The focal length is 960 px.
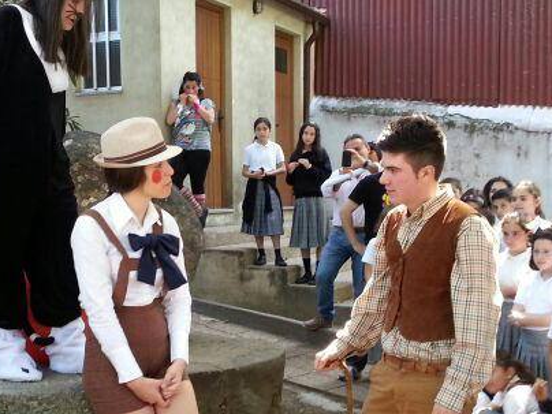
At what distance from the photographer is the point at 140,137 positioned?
3212 mm

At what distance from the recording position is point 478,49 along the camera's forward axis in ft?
43.4

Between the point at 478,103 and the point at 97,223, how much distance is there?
10.7 meters

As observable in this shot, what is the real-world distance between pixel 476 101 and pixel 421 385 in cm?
1033

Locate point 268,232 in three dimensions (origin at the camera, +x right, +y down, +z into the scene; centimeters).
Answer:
(-8, 25, 942)

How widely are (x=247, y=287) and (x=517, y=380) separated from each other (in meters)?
4.03

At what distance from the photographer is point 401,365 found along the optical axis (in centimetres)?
342

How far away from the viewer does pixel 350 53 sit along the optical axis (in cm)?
1408

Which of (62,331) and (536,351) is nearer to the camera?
(62,331)

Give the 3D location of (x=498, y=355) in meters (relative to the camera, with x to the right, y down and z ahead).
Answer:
(1.27, 0.86, 5.62)

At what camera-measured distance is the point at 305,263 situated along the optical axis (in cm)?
912

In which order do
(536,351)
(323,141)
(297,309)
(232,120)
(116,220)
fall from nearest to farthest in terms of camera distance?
(116,220) → (536,351) → (297,309) → (232,120) → (323,141)

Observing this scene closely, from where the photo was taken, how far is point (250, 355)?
231 inches

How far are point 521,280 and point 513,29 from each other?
7525 mm

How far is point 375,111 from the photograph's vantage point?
13.5 metres

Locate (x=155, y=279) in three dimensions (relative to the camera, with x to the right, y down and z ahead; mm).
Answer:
(-400, 239, 3164)

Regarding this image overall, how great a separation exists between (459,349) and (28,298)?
153cm

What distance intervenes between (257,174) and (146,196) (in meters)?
6.37

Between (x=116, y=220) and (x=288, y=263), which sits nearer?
(x=116, y=220)

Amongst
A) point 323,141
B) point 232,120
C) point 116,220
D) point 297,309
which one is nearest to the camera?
point 116,220

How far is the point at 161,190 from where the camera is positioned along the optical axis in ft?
10.6

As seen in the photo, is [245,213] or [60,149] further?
[245,213]

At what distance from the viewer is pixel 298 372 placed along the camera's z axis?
23.5 ft
